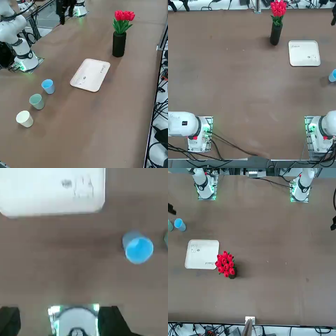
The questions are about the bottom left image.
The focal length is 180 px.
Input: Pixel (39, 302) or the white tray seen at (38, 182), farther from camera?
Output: Pixel (39, 302) sits farther back.
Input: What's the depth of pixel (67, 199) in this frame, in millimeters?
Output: It's about 520 millimeters away.
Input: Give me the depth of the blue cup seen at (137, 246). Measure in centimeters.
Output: It's about 53.6 centimeters away.
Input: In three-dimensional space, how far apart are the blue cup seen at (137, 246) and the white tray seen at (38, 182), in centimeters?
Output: They're about 33.2 centimeters apart.
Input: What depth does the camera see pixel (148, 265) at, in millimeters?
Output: I'd say 635 millimeters.
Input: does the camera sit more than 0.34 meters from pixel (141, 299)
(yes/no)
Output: Yes
